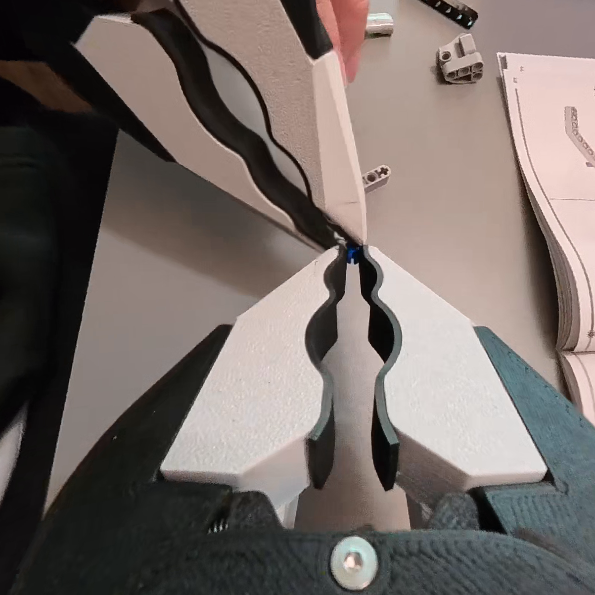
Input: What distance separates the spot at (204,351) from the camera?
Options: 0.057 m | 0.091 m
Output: 0.091 m
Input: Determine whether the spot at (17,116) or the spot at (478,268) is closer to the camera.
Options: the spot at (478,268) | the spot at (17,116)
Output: the spot at (478,268)
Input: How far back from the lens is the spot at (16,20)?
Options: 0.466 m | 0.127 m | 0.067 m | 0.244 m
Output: 0.127 m
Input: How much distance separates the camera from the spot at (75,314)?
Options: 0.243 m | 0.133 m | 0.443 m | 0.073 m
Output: 0.243 m
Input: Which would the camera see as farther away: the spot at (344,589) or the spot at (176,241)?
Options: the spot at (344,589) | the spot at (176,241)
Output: the spot at (176,241)
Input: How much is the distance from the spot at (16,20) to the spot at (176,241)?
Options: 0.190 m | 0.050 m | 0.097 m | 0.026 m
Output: 0.097 m
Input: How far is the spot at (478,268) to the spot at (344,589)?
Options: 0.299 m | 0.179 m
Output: 0.179 m
